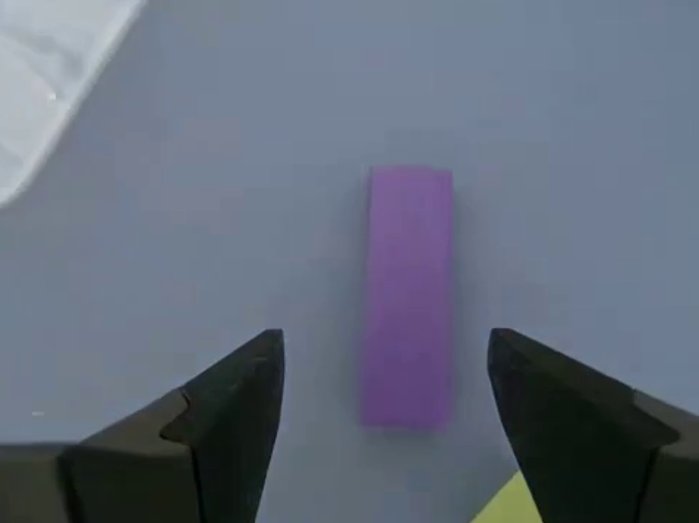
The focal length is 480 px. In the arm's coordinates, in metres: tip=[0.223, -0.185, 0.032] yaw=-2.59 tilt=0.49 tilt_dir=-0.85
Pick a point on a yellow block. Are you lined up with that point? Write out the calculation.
Yellow block: at (515, 504)
Spot straight below the gripper: (383, 343)
Offset right in the image: about 0.038 m
Offset up in the image: about -0.048 m
Image right, in the arm's axes = (cos(yaw), sin(yaw)) = (cos(-2.59), sin(-2.59)) = (-0.852, -0.524)
Image up, in the arm's axes = (-sin(yaw), cos(yaw)) = (0.524, -0.852)
Move = offset right * image right + offset up * image up = 0.038 * (-0.852, -0.524) + (-0.048) * (0.524, -0.852) = (-0.058, 0.021) m
Goal = tip + move = (0.223, -0.185) + (-0.058, 0.021) = (0.165, -0.164) m
Length of the move = sqrt((-0.058)^2 + 0.021^2) = 0.062 m
Lined up (within 0.02 m)? 0.062 >= 0.02, so no
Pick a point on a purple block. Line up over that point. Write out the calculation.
Purple block: at (406, 337)
Spot straight below the gripper: (383, 343)
Offset right in the image: about 0.006 m
Offset up in the image: about 0.001 m
Image right, in the arm's axes = (cos(yaw), sin(yaw)) = (cos(-2.59), sin(-2.59)) = (-0.852, -0.524)
Image up, in the arm's axes = (-sin(yaw), cos(yaw)) = (0.524, -0.852)
Move = offset right * image right + offset up * image up = 0.006 * (-0.852, -0.524) + 0.001 * (0.524, -0.852) = (-0.005, -0.004) m
Goal = tip + move = (0.223, -0.185) + (-0.005, -0.004) = (0.218, -0.189) m
Length of the move = sqrt((-0.005)^2 + (-0.004)^2) = 0.006 m
Lined up already (within 0.02 m)? 0.006 < 0.02, so yes
